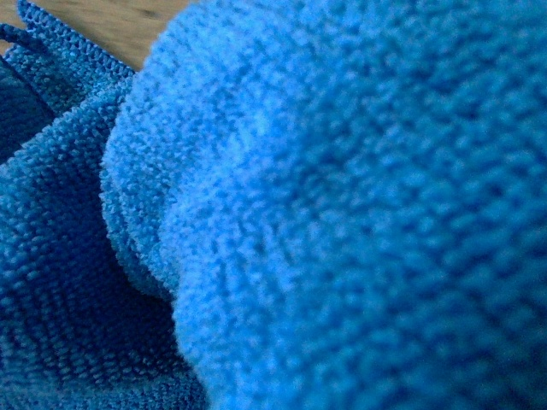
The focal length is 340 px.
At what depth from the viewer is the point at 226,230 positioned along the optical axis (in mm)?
82

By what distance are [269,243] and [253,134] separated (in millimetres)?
25

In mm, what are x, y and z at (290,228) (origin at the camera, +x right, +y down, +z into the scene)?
(4, 4, 75)

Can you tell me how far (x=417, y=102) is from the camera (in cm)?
7.0

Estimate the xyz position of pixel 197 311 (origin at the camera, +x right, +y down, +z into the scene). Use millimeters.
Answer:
(-18, 25, 82)

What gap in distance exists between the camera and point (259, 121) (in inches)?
3.05

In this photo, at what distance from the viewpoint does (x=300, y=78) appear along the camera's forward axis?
0.242 ft

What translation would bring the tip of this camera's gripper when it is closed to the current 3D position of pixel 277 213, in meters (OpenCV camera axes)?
(-0.007, -0.022, -0.022)

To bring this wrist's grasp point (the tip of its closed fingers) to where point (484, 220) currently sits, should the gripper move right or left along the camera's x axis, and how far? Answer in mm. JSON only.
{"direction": "right", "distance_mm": 30}

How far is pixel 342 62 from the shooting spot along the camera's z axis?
73 mm

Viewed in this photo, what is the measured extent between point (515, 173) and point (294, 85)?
0.046 metres

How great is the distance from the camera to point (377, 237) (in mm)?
69

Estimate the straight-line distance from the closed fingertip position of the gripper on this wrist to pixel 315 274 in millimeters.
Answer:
46

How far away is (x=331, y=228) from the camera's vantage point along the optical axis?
0.237ft

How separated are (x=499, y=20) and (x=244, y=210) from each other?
66 millimetres

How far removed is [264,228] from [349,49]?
0.143 ft

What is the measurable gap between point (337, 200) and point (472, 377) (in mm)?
41

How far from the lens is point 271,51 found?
0.076 metres

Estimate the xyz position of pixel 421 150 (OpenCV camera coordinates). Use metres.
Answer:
(0.030, -0.012, 0.069)

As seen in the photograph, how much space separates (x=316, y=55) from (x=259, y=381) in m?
0.067

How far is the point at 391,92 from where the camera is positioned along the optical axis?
0.070 meters
